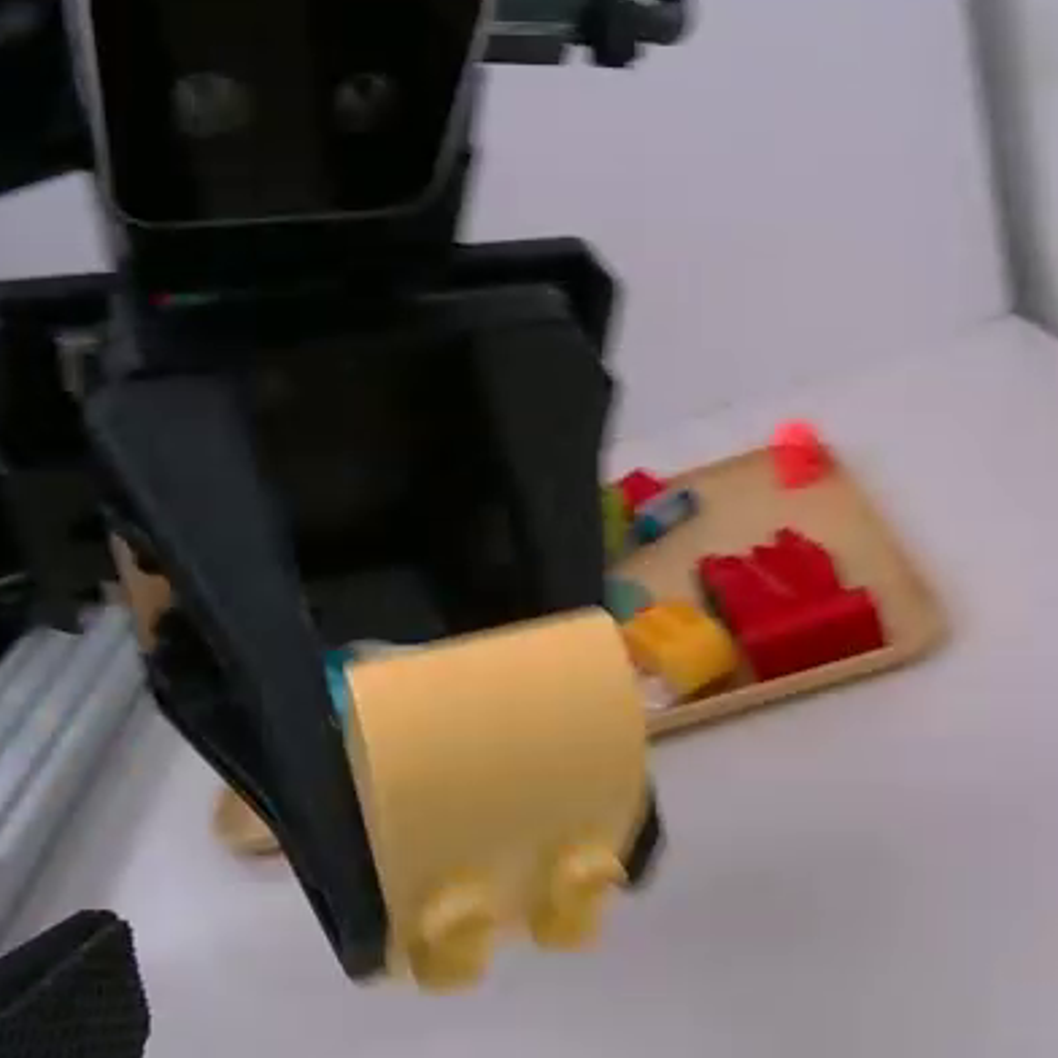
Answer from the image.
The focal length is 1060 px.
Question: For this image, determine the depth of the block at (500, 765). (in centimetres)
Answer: 12.0

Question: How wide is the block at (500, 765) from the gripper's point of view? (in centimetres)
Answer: 3.3

